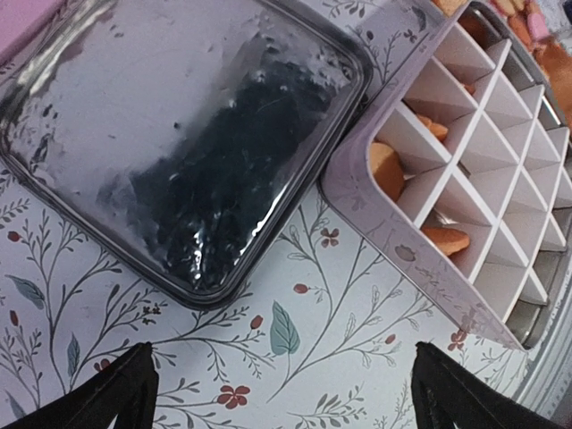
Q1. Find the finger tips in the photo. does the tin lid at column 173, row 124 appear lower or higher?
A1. The tin lid at column 173, row 124 is higher in the photo.

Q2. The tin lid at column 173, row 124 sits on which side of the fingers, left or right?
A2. The tin lid at column 173, row 124? left.

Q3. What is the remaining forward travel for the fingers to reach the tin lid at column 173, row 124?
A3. About 3.7 in along the axis.

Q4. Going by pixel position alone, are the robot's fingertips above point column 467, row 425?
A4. Yes.

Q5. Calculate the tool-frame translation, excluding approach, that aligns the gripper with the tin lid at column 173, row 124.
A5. Shift 2.3 in left and 2.5 in up.

